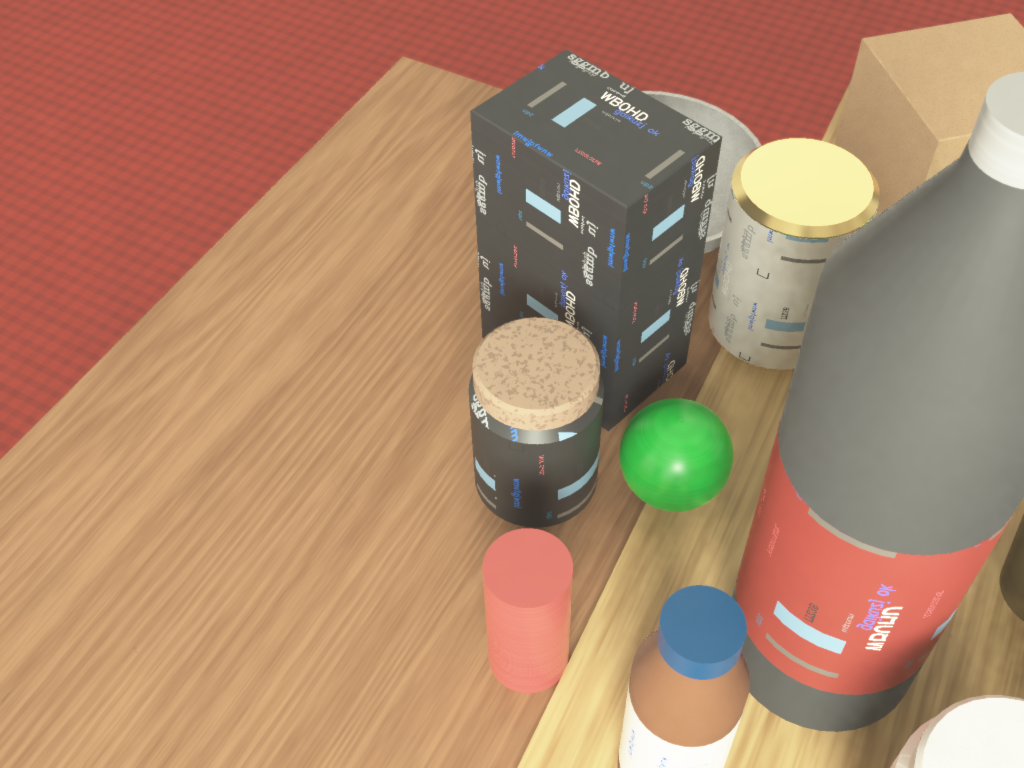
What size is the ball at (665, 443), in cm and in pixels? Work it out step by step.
True span ≈ 5.5 cm
Opposite edges: (636, 414), (716, 495)
Span in pixels = √((716 - 636)² + (495 - 414)²) = 114 px
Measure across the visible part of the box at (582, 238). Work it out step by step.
True span ≈ 11.7 cm
Opposite edges: (476, 222), (702, 258)
Span in pixels = √((702 - 476)² + (258 - 222)²) = 229 px
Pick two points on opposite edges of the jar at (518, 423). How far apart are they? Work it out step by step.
True span ≈ 6.1 cm
Opposite edges: (471, 427), (601, 417)
Span in pixels = √((601 - 471)² + (427 - 417)²) = 130 px
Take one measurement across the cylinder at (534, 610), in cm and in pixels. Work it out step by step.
True span ≈ 3.6 cm
Opposite edges: (485, 610), (570, 610)
Span in pixels = 570 - 485 = 85 px
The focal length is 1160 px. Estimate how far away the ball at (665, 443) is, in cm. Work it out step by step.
Depth = focal length × true span / span in pixels = 1160 × 5.5 / 114 = 56.0 cm
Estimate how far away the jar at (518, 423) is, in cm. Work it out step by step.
Depth = focal length × true span / span in pixels = 1160 × 6.1 / 130 = 54.4 cm
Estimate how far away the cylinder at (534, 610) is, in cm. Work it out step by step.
Depth = focal length × true span / span in pixels = 1160 × 3.6 / 85 = 49.1 cm
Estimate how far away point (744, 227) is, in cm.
58.6
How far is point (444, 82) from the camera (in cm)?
82.4
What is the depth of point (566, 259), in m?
0.56
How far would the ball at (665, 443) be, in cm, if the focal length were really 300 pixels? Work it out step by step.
Depth = focal length × true span / span in pixels = 300 × 5.5 / 114 = 14.5 cm
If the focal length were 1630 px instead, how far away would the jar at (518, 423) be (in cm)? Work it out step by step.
Depth = focal length × true span / span in pixels = 1630 × 6.1 / 130 = 76.5 cm
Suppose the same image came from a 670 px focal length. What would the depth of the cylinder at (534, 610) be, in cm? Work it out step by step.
Depth = focal length × true span / span in pixels = 670 × 3.6 / 85 = 28.4 cm
